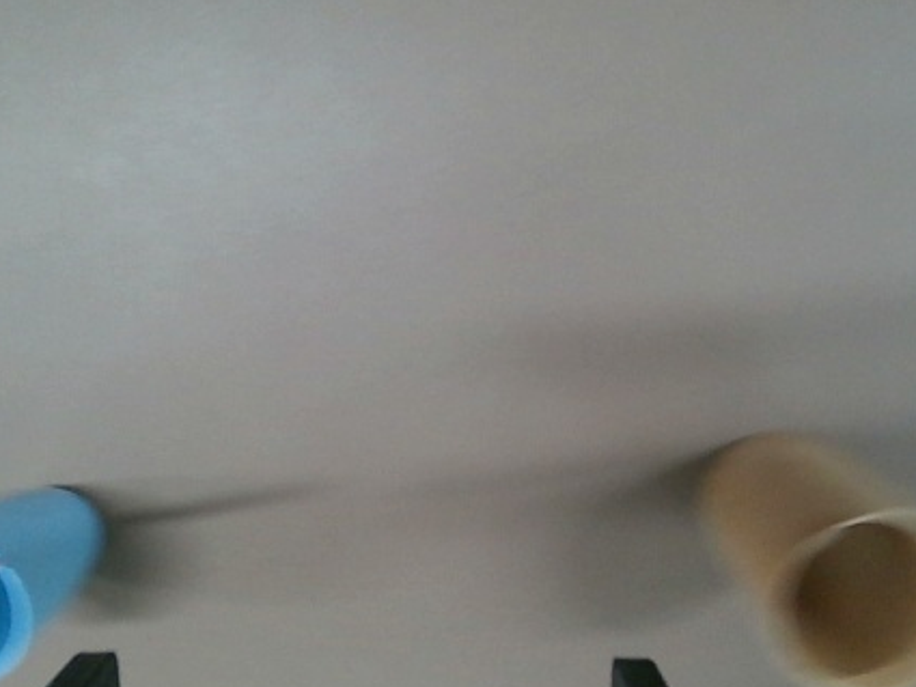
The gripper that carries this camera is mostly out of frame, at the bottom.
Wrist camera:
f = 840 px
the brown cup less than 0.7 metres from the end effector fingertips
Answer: yes
